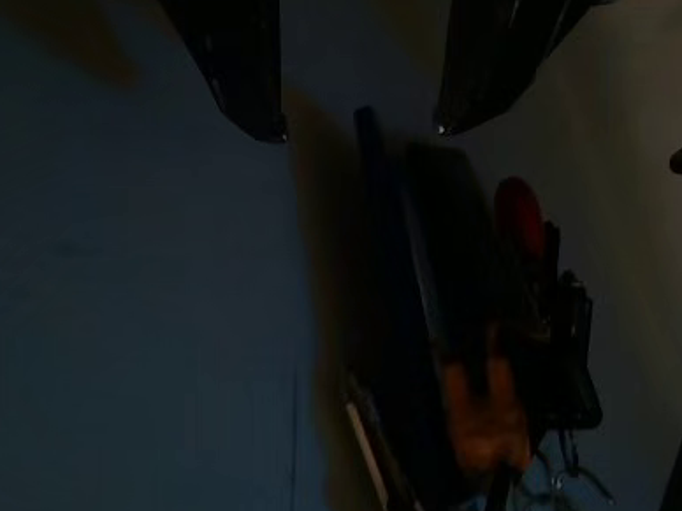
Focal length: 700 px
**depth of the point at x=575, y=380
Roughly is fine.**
254 millimeters.

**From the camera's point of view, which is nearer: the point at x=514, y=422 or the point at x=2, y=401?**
The point at x=2, y=401.

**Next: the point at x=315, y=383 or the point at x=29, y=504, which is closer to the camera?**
The point at x=29, y=504.

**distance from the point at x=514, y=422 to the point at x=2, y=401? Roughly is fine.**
93 millimeters.

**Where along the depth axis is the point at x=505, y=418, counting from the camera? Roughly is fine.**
136 millimeters.

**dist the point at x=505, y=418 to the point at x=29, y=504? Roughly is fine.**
87 millimeters.

